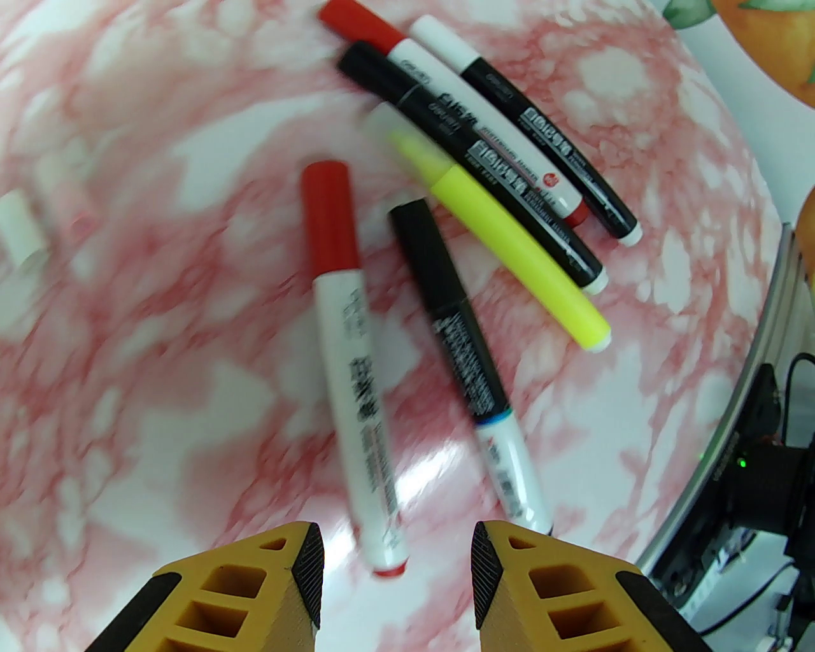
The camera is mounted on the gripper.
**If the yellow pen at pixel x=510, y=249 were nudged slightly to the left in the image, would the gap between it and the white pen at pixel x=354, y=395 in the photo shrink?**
yes

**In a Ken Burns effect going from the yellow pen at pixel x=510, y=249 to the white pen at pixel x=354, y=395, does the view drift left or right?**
left

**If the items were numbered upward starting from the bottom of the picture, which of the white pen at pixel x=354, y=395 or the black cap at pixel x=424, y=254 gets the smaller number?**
the white pen

